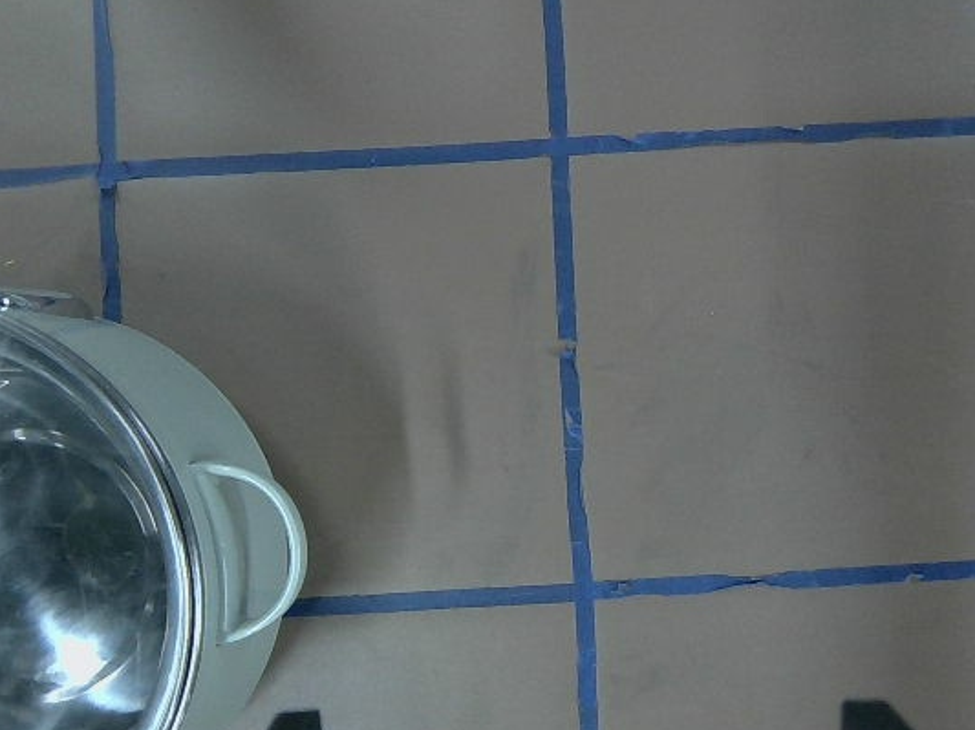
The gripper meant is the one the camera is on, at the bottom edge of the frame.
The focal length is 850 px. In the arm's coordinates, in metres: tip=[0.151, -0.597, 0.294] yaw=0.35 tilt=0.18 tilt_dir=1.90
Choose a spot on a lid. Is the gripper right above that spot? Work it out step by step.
Lid: at (55, 549)
Spot straight below the gripper: (536, 562)
Gap right in the picture ≈ -0.233 m
Gap up in the picture ≈ 0.015 m
Picture right, in the arm's axes = (cos(yaw), sin(yaw)) = (cos(0.35), sin(0.35)) = (0.939, 0.343)
Picture up, in the arm's axes = (-sin(yaw), cos(yaw)) = (-0.343, 0.939)
Move = gap right × picture right + gap up × picture up = -0.233 × (0.939, 0.343) + 0.015 × (-0.343, 0.939) = (-0.224, -0.066) m
Target = tip + move = (0.151, -0.597) + (-0.224, -0.066) = (-0.073, -0.663) m
Length of the move = √((-0.224)² + (-0.066)²) = 0.234 m
Lined up (within 0.02 m)? 0.234 ≥ 0.02, so no
